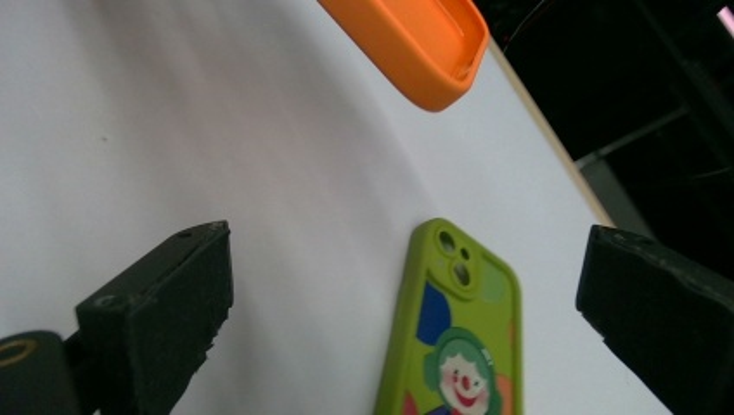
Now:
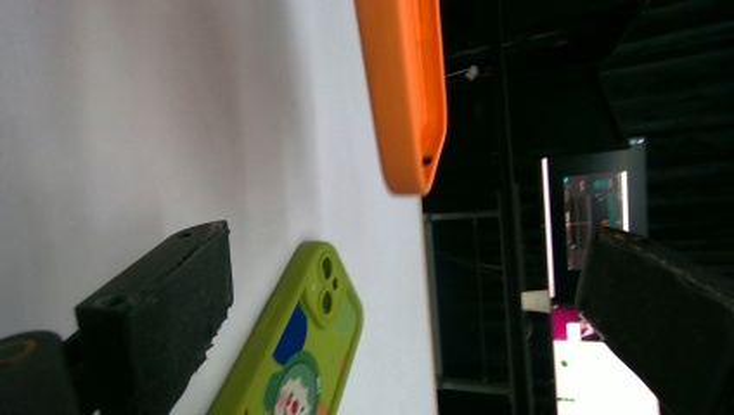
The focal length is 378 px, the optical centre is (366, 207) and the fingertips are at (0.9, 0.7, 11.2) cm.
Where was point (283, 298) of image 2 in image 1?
[410, 283]
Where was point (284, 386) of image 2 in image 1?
[444, 364]
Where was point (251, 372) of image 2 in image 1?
[400, 357]
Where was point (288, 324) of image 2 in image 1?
[422, 304]
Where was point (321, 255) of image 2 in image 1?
[434, 231]
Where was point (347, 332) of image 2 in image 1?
[502, 298]
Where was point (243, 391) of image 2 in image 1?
[396, 376]
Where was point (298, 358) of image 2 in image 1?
[450, 335]
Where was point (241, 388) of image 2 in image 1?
[394, 373]
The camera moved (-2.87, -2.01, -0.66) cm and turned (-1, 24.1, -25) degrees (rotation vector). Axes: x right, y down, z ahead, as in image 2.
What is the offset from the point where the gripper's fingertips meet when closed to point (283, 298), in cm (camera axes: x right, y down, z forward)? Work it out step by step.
Match in image 1: (410, 283)
Lens distortion: small
With the camera's turn undone = (410, 283) rotated by (1, -24.1, 25) degrees = (214, 257)
Shift in x = 214 − 283 = -69 px
Pixels from centre = 214 − 366 = -152 px
Depth = (focal length × move right − pixels from centre × move ahead) / shift = (378 × (-2.87) − (-152) × (-0.66)) / (-69) = (-1084.86 − 100.32) / (-69) = -1185.18 / (-69) = 17.2 cm
Right of the camera = (x − centre x) × depth / focal length = (283 − 366) × 17.2 / 378 = -3.8 cm
Down from the camera = (y − centre y) × depth / focal length = (298 − 207) × 17.2 / 378 = 4.1 cm
From the fingertips = (right, down, depth) − fingertips = (-3.8, 4.1, 17.2) − (0.9, 0.7, 11.2) = (-4.7, 3.4, 6.0) cm
Between the fingers? no
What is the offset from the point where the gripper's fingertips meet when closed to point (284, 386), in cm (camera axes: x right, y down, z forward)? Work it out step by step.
Match in image 1: (444, 364)
Lens distortion: small
With the camera's turn undone = (444, 364) rotated by (1, -24.1, 25) degrees = (212, 346)
Shift in x = 212 − 284 = -72 px
Pixels from centre = 212 − 366 = -154 px
Depth = (focal length × move right − pixels from centre × move ahead) / shift = (378 × (-2.87) − (-154) × (-0.66)) / (-72) = (-1084.86 − 101.64) / (-72) = -1186.5 / (-72) = 16.5 cm
Right of the camera = (x − centre x) × depth / focal length = (284 − 366) × 16.5 / 378 = -3.6 cm
Down from the camera = (y − centre y) × depth / focal length = (386 − 207) × 16.5 / 378 = 7.8 cm
From the fingertips = (right, down, depth) − fingertips = (-3.6, 7.8, 16.5) − (0.9, 0.7, 11.2) = (-4.5, 7.1, 5.3) cm
Between the fingers? no
